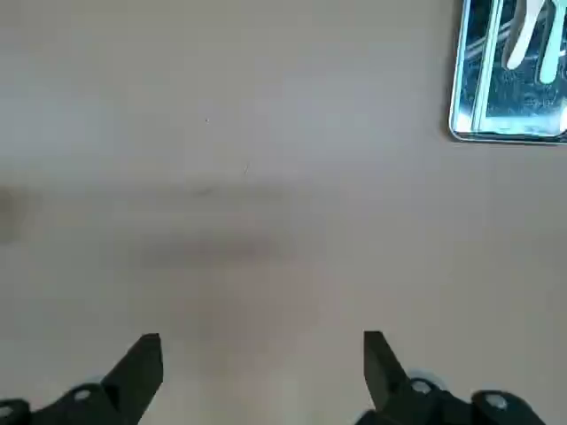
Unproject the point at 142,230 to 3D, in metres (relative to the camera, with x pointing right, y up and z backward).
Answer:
(-0.237, -0.028, -0.570)

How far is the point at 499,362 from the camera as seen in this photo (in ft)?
1.981

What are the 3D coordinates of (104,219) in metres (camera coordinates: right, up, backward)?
(-0.300, -0.009, -0.568)

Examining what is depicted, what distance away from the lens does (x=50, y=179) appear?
1.825ft

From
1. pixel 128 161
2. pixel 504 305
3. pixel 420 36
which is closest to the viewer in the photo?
pixel 420 36

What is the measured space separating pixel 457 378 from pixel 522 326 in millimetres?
145

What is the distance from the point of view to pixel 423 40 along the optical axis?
509 mm

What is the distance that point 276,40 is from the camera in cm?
51.3

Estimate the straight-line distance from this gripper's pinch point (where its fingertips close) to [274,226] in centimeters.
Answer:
41.1

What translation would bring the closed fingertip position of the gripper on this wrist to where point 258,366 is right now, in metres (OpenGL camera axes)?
(-0.039, -0.218, -0.457)

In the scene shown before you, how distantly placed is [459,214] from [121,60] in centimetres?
58.5

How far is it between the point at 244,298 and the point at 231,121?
0.969 ft

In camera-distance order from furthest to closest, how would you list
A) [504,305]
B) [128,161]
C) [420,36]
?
1. [504,305]
2. [128,161]
3. [420,36]

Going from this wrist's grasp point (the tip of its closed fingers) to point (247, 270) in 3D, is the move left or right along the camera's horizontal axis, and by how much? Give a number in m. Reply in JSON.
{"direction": "left", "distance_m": 0.054}

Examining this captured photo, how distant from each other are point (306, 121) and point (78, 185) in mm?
384

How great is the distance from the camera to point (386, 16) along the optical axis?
1.654ft

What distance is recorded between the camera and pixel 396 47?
0.512m

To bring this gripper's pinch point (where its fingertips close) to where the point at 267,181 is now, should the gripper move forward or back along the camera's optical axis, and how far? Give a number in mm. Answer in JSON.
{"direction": "forward", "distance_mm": 396}

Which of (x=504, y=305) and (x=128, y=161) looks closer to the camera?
(x=128, y=161)

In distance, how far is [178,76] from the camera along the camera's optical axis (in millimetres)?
524

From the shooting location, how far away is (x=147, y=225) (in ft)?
1.865

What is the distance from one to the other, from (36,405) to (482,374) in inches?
32.10

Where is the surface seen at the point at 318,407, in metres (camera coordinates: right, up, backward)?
(0.062, -0.356, -0.626)

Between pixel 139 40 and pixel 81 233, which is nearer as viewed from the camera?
pixel 139 40

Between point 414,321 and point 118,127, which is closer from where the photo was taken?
point 118,127

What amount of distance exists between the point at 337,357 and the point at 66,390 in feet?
1.638

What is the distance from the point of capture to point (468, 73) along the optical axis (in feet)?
1.693
